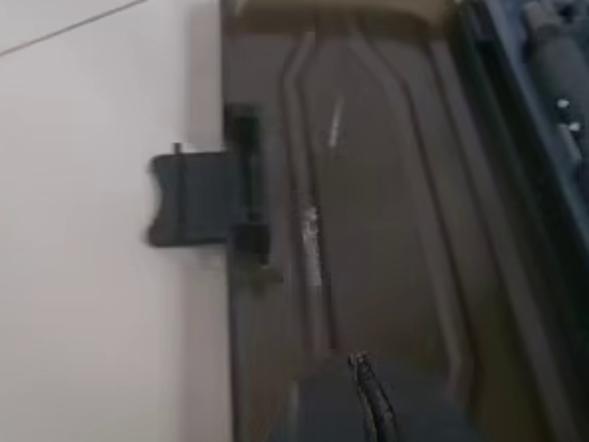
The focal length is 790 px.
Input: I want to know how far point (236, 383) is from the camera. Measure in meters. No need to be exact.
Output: 0.16
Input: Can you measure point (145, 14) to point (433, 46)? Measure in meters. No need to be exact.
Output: 0.10
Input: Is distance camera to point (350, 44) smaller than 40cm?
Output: Yes
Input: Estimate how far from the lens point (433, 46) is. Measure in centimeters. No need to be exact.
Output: 26
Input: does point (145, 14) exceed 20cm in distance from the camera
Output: Yes
